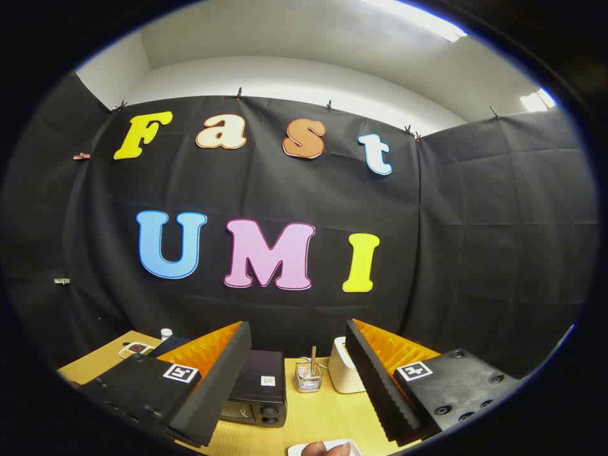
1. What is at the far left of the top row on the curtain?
It is a yellow letter F.
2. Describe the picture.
A fisheye view past two gripper fingers shows a table with a black appliance and other items, in front of a black curtain with colourful letters spelling "Fast UMI".
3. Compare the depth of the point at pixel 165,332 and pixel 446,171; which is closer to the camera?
the point at pixel 165,332
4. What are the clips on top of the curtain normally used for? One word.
Fastening
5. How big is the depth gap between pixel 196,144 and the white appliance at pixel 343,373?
37.5cm
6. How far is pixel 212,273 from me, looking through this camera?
77.6cm
